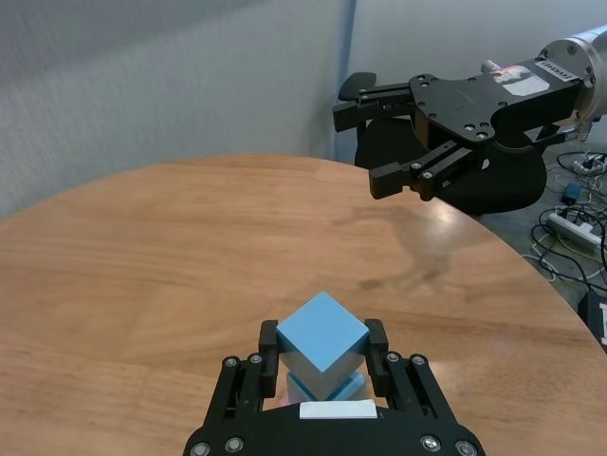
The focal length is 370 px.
gripper opening for the top blue block at column 321, row 332 (inches) = 1
the top blue block at column 321, row 332 distance to camera (inches) = 6
